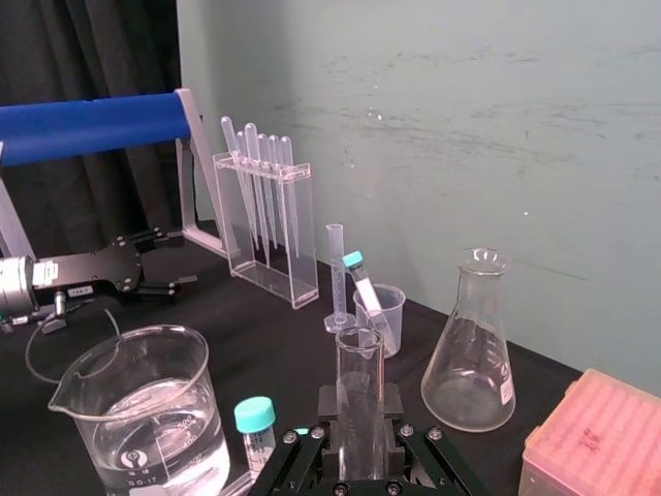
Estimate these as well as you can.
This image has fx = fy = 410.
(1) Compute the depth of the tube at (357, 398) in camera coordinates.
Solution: 14.6 cm.
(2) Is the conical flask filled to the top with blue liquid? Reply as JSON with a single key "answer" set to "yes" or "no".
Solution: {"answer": "no"}
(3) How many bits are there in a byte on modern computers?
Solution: Eight bits
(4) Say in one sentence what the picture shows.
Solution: Assorted laboratory glassware and plastic tubes stand on a black-covered table, with a gripper at the bottom of the view and another robot arm at the left.
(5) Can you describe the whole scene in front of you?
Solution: A black-covered table against a pale grey-green wall holds a beaker of clear liquid, a conical flask, a clear rack of plastic pipettes or tubes, a small plastic cup and some tubes with teal caps. Your gripper is at the bottom with a clear glass tube at its jaws, and a pink box sits at the lower right. On the left are another robotic gripper, a blue bar on a pale frame and a dark curtain.
